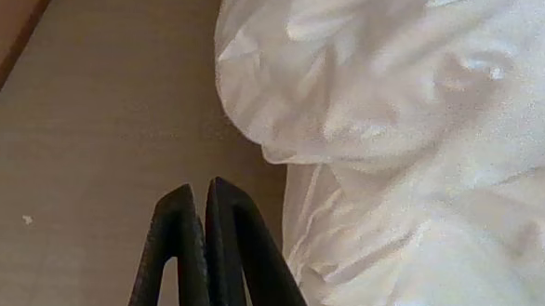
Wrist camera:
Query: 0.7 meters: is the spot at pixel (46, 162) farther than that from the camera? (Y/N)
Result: Y.
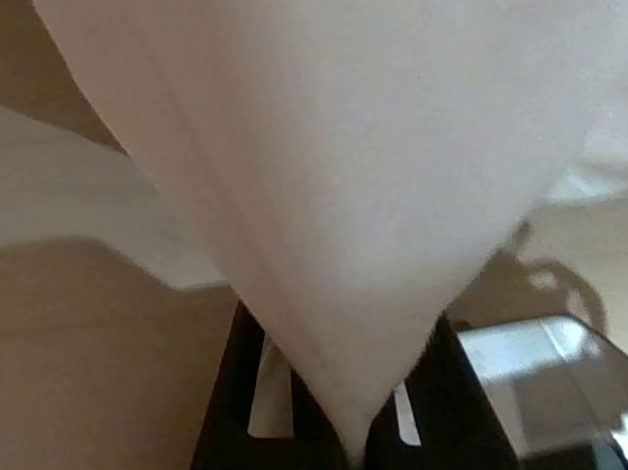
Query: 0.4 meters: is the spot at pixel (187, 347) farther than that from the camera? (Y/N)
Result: Y.
